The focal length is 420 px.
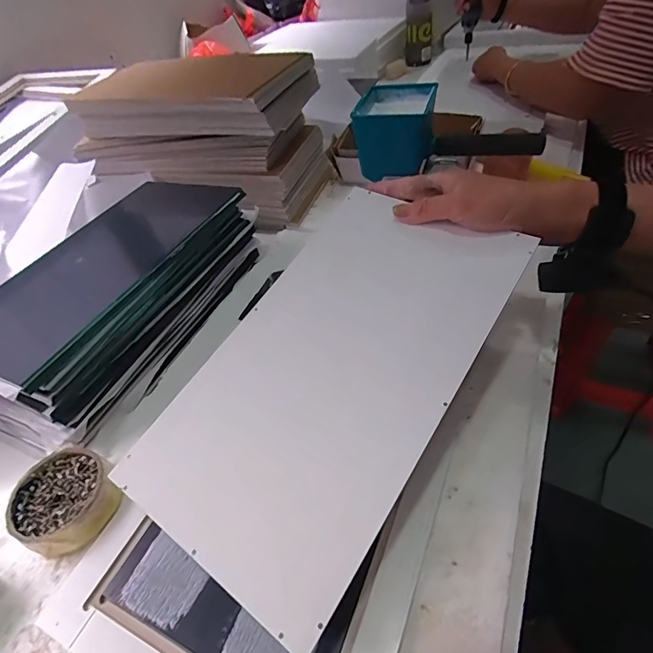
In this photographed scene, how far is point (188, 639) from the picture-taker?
0.296m

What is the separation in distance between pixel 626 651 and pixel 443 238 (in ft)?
1.516

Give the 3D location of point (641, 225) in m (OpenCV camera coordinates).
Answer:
(0.274, -0.088, 0.362)

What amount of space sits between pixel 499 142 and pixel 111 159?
25.78 inches

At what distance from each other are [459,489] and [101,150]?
0.799m

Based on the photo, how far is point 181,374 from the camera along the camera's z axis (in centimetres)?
51.1

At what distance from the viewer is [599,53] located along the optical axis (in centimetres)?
68.7

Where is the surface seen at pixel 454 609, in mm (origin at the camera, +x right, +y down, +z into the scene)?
(90, 199, 294)

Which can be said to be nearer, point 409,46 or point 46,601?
point 46,601

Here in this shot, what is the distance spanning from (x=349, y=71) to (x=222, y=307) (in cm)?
80.5

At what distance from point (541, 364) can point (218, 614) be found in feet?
1.240

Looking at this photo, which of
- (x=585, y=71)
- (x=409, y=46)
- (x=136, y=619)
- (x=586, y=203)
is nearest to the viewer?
(x=136, y=619)

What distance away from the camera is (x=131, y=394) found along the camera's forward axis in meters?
0.471

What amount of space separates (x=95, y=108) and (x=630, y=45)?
2.915 feet

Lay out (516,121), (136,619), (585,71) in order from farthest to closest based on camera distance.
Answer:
(516,121)
(585,71)
(136,619)

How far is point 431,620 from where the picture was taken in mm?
291

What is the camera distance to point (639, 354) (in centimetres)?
140.9

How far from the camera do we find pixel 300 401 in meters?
0.401

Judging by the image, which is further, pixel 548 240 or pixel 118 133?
pixel 118 133

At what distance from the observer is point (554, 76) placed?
689mm

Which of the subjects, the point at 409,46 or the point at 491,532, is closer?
the point at 491,532

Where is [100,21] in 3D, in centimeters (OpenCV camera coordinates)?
(-89.9, -121.1, 165.8)

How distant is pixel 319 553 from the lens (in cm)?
30.1
